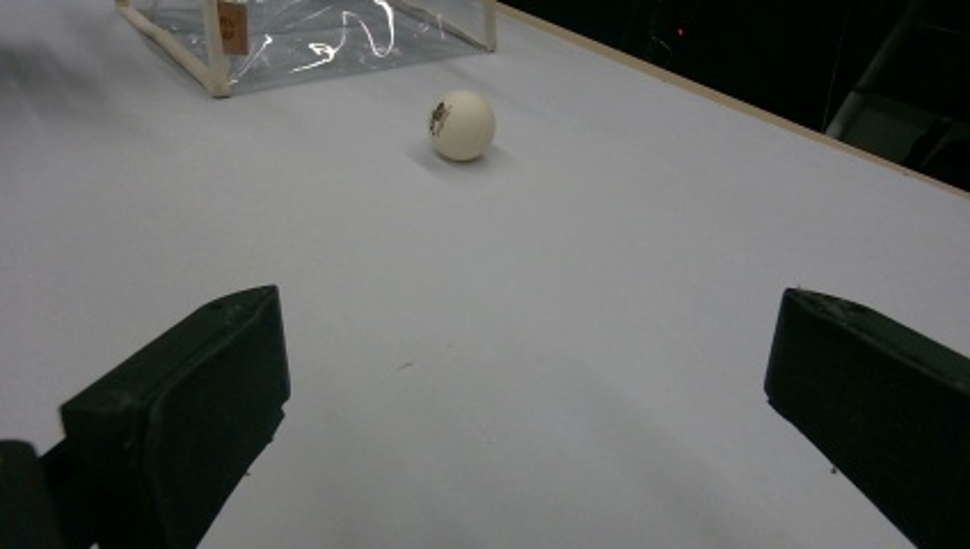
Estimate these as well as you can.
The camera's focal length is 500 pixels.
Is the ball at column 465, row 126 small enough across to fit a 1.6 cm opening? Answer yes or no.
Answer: no
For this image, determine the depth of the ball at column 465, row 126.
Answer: 27.8 cm from the camera.
